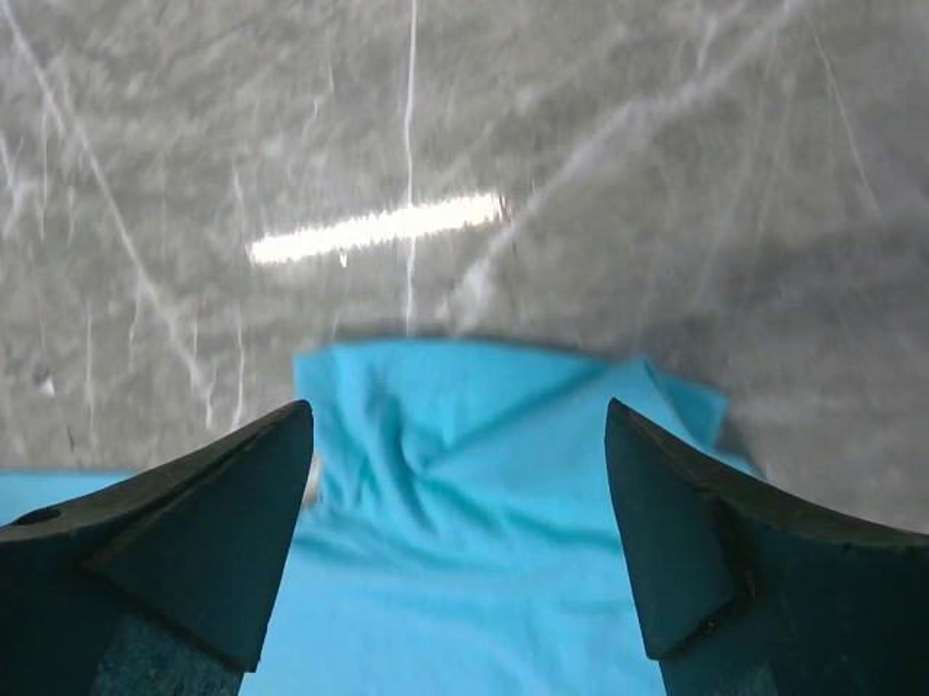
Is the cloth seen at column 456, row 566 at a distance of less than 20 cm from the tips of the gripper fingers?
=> Yes
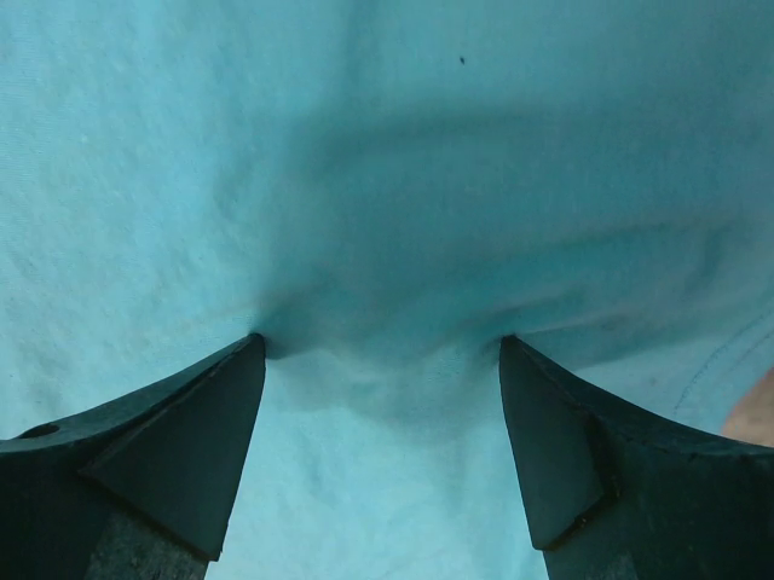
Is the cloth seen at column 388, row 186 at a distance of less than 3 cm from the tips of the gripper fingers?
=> No
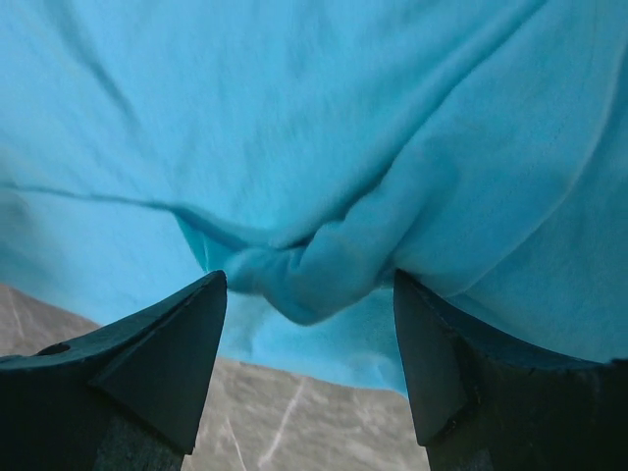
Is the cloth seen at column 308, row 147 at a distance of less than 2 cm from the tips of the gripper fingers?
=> No
